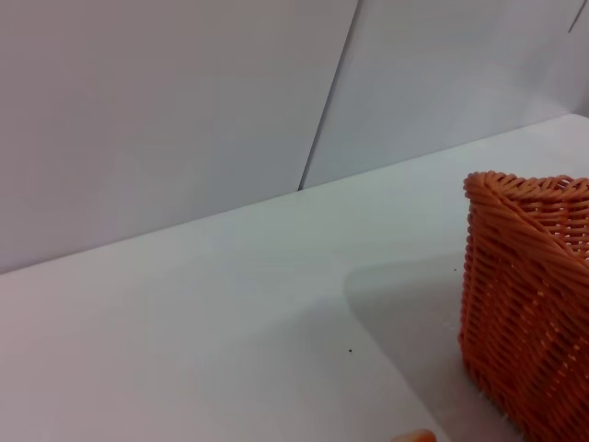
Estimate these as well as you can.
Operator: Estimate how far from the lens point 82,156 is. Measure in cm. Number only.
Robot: 26.2
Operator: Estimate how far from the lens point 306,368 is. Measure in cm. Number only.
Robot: 26.9
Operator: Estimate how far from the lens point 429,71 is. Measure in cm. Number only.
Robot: 44.4
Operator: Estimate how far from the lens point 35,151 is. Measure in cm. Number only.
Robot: 24.4
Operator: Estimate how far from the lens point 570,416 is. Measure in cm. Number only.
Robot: 23.2
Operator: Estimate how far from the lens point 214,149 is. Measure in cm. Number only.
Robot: 32.3
